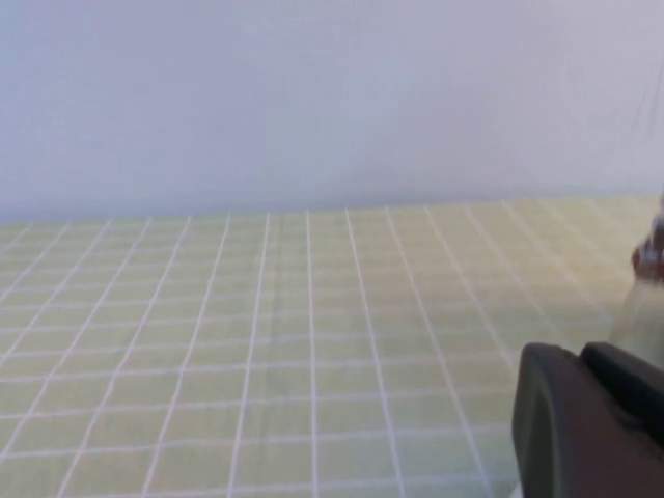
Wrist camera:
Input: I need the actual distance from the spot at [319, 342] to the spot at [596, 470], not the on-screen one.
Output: around 427 millimeters
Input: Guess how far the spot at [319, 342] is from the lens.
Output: around 491 millimeters
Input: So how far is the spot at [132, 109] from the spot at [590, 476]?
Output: around 717 millimeters
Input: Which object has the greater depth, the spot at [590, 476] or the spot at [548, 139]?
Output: the spot at [548, 139]
